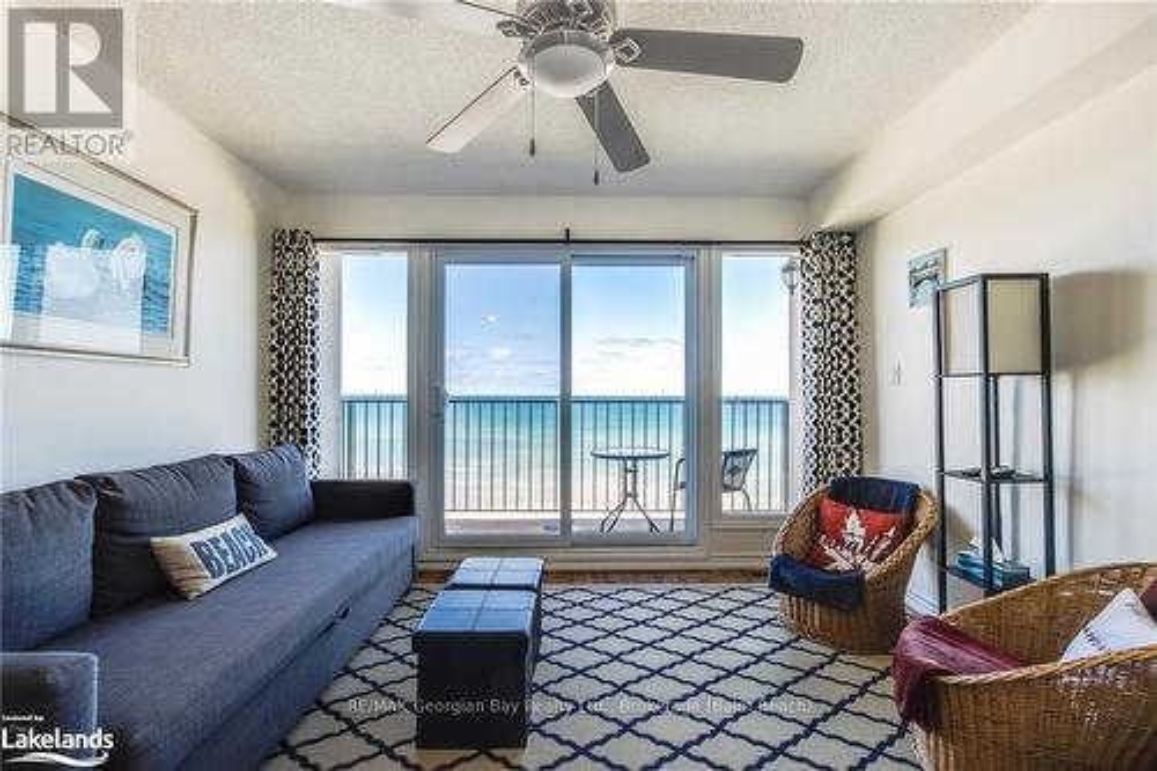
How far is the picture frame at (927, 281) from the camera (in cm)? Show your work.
Edges: (927, 252), (927, 306)
Actual size ≈ 28.4 cm
Apparent size = 306 - 252 = 54 px
Focal length ≈ 580 px
Distance = focal length × actual size / apparent size = 580 × 28.4 / 54 = 305.0 cm
